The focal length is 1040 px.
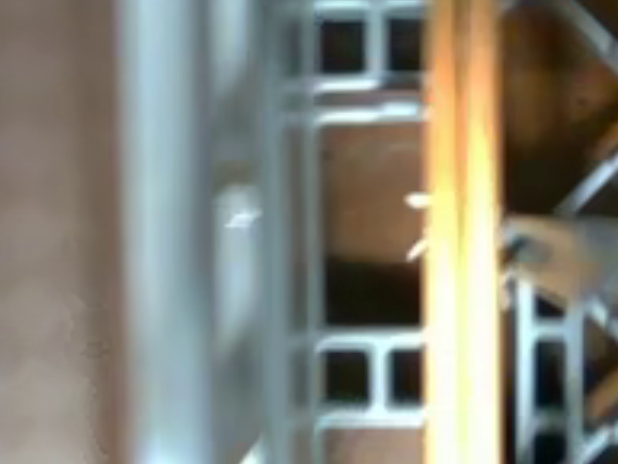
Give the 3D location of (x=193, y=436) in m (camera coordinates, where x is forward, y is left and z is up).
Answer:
(0.126, 0.014, -0.025)

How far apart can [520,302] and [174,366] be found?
0.105 m

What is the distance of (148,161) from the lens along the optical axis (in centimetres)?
12.6

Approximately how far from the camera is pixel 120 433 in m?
0.226

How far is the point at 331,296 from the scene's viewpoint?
0.714 feet

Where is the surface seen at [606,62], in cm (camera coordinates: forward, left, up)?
(21.2, -6.0, 3.4)

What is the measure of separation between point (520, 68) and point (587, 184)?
0.090 ft

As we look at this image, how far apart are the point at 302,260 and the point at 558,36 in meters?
0.070

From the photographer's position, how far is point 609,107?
21.5 cm

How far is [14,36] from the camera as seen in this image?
0.227m

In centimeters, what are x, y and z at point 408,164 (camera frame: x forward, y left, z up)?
(21.8, -2.1, 1.4)

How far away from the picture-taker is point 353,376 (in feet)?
0.707

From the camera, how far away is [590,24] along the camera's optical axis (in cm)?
21.1

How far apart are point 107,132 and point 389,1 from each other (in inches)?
2.57

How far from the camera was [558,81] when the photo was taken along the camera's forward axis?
0.216 m

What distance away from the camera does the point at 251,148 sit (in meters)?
0.159
